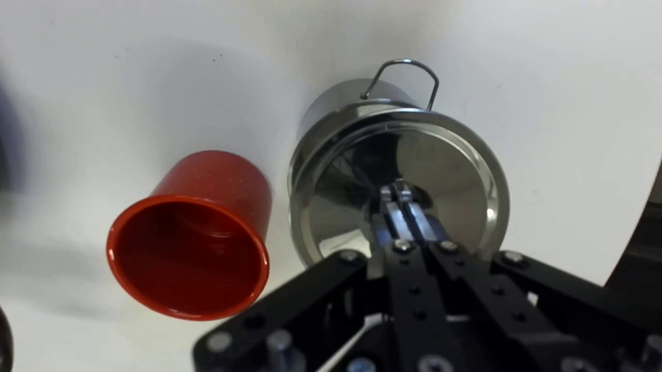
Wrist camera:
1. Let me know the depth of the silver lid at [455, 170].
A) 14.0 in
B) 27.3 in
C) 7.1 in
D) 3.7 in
C)
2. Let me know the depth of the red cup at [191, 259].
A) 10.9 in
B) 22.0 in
A)
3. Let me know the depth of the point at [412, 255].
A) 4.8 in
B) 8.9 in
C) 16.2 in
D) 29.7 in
A)
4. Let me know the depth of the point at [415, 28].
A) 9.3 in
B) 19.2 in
A)
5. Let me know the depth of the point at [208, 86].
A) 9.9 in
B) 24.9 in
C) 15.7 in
A)
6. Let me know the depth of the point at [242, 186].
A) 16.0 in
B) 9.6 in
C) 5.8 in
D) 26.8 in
B)
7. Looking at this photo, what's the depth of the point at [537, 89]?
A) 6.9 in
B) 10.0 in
B)
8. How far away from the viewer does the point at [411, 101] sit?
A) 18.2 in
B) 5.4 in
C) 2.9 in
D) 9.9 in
D)
